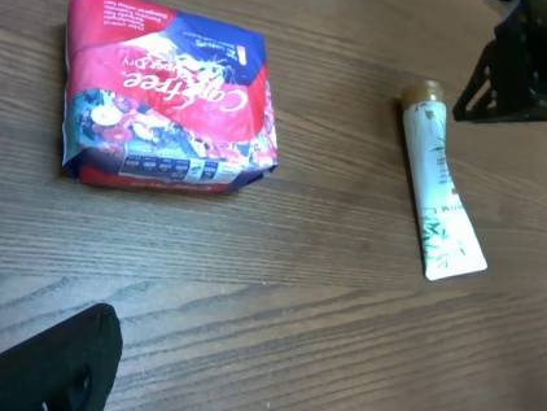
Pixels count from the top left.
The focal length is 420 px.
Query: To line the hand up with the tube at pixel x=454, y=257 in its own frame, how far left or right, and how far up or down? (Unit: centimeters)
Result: In the end effector's frame, pointing the fingers straight at the tube at pixel x=454, y=257 calls for a shift of 12 centimeters right and 19 centimeters down.
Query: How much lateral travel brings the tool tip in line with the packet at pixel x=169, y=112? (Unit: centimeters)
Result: 10 centimeters left to line up with the packet at pixel x=169, y=112.
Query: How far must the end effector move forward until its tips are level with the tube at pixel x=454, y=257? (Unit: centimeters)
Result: I'd say 28 centimeters.
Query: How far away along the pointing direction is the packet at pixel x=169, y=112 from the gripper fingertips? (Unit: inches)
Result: 7 inches.
